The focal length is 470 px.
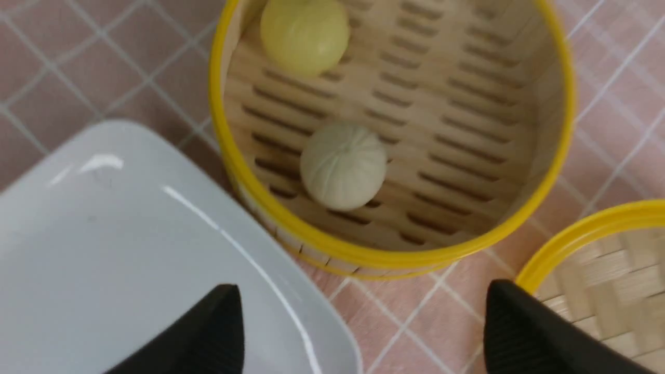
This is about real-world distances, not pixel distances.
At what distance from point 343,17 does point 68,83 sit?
0.196m

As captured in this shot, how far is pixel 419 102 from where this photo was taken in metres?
0.330

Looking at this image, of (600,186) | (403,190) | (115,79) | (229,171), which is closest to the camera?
(229,171)

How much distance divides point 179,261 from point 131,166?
0.225 ft

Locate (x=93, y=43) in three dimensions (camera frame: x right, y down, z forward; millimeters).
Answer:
(-178, -109, 340)

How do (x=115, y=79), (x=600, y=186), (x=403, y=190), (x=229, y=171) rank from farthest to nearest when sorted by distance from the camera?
(x=600, y=186) > (x=115, y=79) > (x=403, y=190) > (x=229, y=171)

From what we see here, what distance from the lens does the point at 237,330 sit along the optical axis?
4.46 inches

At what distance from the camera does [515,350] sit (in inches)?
3.89

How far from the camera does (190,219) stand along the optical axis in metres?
0.305

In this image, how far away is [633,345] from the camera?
313 mm

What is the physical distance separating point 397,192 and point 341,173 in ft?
0.183

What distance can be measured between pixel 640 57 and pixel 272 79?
31.0 centimetres

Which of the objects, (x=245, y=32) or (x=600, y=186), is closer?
(x=245, y=32)

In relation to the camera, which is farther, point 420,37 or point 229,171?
point 420,37

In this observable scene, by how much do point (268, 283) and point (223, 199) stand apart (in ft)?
0.199

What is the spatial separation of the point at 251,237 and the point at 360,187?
79mm

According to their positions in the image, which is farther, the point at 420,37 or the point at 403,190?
the point at 420,37

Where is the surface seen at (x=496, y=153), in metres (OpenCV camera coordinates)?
(0.106, -0.029, 0.324)

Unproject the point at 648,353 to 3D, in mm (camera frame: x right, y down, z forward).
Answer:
(201, 104, 311)

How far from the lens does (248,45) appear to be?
0.316 m

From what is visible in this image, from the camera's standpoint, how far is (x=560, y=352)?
82 millimetres

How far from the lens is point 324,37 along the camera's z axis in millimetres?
291

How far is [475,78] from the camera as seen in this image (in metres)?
0.340
